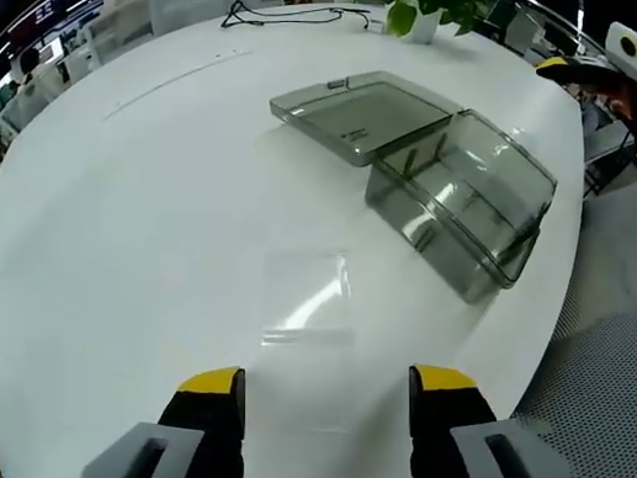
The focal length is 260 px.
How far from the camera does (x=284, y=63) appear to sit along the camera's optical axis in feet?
1.084

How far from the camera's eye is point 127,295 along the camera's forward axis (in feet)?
0.464

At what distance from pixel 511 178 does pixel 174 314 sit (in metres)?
0.311

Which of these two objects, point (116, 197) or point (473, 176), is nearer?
point (116, 197)

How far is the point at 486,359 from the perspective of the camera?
13.0 centimetres

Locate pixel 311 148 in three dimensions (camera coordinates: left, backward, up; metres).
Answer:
(0.007, -0.218, 0.079)

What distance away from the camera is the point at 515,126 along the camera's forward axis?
30.1cm

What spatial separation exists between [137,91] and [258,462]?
0.508 metres

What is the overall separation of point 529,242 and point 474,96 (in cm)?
34.3

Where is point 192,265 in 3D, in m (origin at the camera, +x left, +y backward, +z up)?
(0.083, -0.156, -0.016)

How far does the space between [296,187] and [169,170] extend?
0.120 m

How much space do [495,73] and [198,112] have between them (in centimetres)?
72.5

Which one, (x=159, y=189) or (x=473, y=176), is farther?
(x=473, y=176)

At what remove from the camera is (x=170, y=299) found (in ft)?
0.468

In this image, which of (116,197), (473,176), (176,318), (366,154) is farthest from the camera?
(473,176)

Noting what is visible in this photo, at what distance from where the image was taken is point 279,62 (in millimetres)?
334

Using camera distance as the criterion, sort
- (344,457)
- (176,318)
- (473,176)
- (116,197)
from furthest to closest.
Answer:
(473,176) → (116,197) → (176,318) → (344,457)

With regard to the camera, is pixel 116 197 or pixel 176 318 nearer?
pixel 176 318

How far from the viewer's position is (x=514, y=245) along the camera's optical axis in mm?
155

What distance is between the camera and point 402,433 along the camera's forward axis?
0.357ft

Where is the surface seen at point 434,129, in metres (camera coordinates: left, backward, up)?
(-0.095, -0.187, 0.092)

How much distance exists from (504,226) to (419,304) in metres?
0.120

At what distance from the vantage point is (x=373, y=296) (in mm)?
151
